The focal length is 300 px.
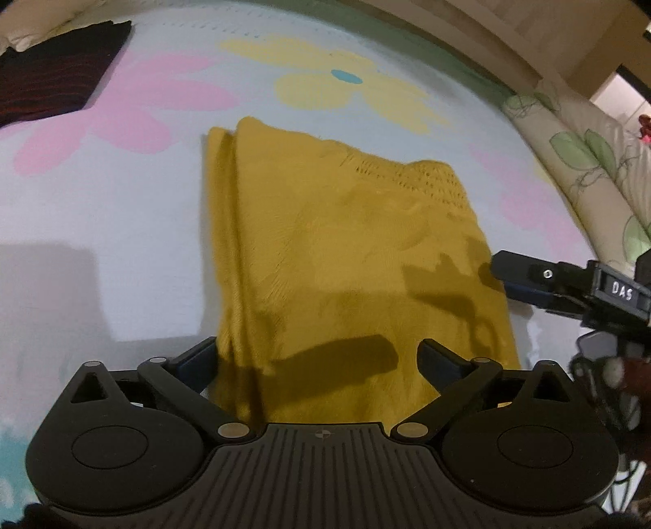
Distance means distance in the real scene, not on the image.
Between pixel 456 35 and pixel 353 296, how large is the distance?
106.2 cm

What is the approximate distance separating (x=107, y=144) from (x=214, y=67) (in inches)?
6.59

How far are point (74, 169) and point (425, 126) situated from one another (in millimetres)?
399

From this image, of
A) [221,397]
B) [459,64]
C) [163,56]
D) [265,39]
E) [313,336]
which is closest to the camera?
[221,397]

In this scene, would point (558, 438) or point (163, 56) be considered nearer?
point (558, 438)

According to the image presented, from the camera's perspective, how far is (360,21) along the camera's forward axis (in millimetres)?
599

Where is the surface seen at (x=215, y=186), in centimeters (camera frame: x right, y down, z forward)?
(-6.8, -5.5, 17.9)

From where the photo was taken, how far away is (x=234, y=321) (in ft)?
0.459

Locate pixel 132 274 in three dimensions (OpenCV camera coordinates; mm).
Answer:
(-100, 1, 138)

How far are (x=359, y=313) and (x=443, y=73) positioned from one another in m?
0.749

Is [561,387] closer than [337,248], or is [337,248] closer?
[561,387]

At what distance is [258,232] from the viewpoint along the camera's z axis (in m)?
0.163

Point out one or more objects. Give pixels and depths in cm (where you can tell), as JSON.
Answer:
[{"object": "leaf-patterned cushion", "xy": [590, 163]}, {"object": "mustard-yellow knitted garment", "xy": [346, 261], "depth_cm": 17.2}, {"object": "pale blue bedspread", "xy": [122, 252], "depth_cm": 14.1}]

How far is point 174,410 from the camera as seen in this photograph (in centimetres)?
6.8

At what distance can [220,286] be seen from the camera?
0.152 m

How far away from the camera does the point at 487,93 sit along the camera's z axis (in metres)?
0.705

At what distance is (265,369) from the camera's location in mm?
129

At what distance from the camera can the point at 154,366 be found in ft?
0.279
